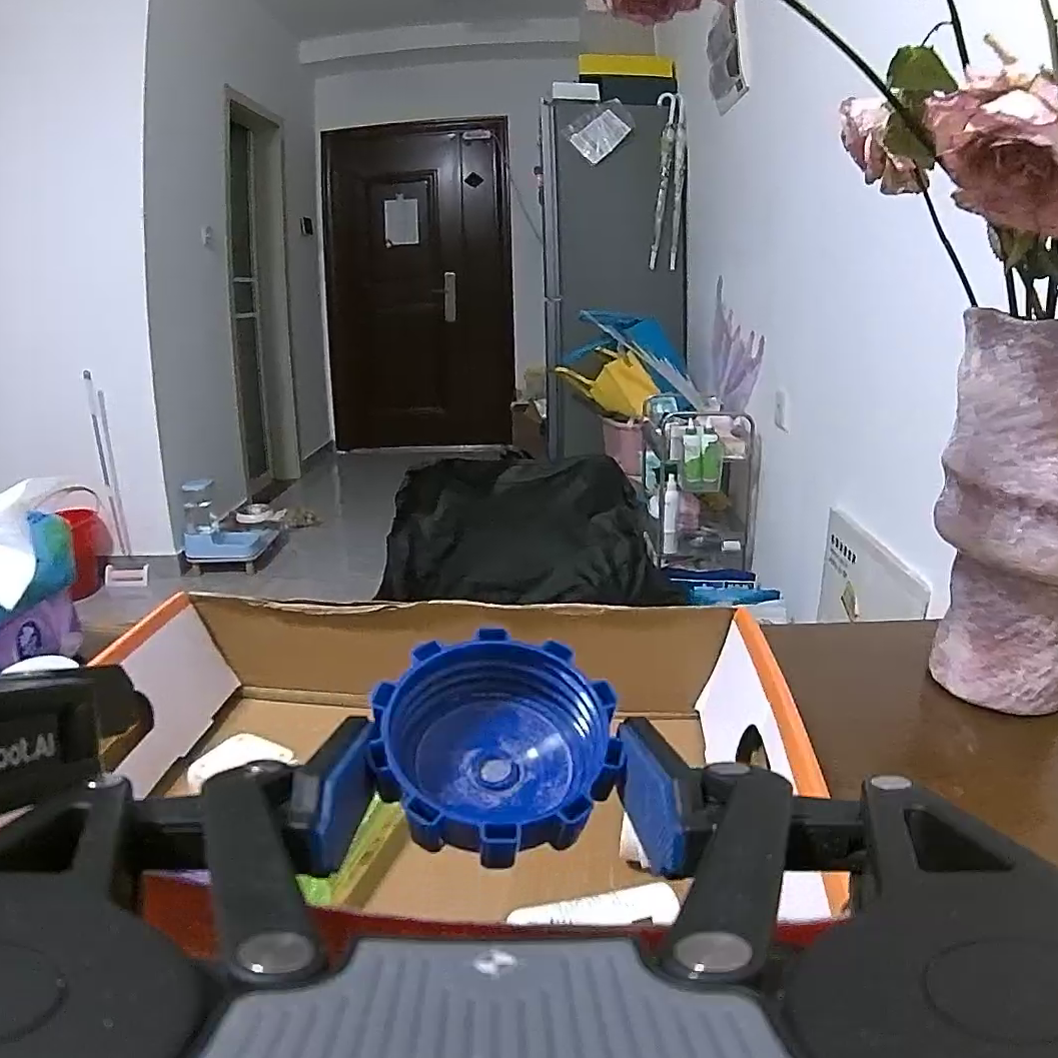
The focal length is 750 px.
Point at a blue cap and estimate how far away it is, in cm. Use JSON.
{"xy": [497, 749], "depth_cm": 14.7}
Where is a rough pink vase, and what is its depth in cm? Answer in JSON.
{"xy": [1028, 525], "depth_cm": 33.5}
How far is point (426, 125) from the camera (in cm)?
398.7
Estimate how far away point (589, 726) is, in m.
0.143
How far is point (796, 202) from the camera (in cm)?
143.2
